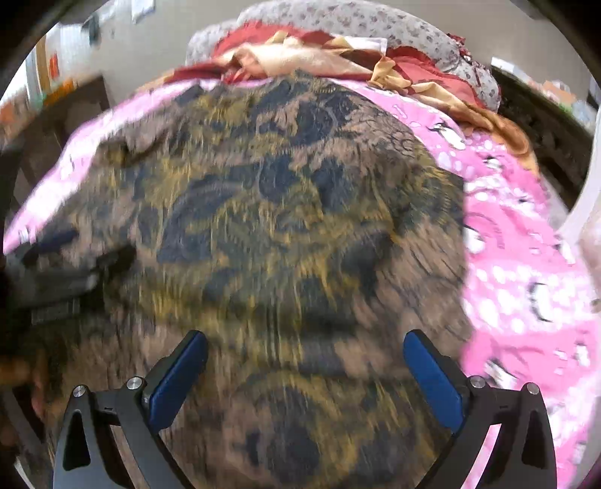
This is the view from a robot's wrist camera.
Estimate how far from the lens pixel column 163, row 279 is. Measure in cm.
Around 12.4 centimeters.
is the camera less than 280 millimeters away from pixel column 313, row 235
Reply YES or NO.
YES
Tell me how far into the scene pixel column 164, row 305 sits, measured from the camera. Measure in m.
About 0.115 meters from the camera.
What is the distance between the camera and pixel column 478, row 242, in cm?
Pixel column 478, row 242 sits about 17.1 centimeters away.
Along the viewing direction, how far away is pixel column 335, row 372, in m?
0.101 meters from the camera.
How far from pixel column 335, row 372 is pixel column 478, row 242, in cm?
Best guess: 18.1 centimeters.
